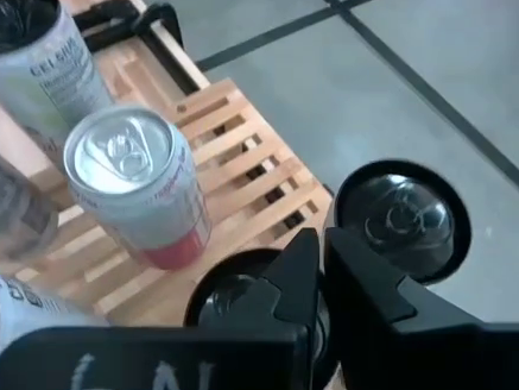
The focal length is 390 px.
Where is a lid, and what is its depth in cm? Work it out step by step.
Location: (118, 150)
Endpoints: (64, 150), (171, 150)
Span in the image = 171 - 64 = 107 px
Actual span: about 5.4 cm
Depth = focal length * actual span / span in the image = 390 * 5.4 / 107 = 19.7 cm
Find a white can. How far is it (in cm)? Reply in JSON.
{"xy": [20, 48], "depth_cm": 18.2}
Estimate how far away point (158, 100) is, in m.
0.568
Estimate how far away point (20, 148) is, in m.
0.517
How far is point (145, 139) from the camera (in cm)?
19.9
